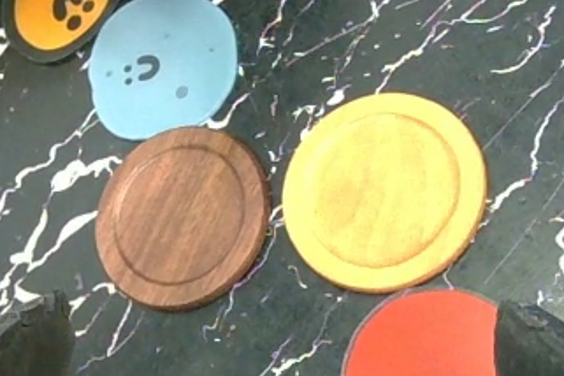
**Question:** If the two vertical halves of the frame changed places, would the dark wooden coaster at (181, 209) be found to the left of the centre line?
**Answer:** no

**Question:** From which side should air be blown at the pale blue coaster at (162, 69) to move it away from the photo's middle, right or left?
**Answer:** right

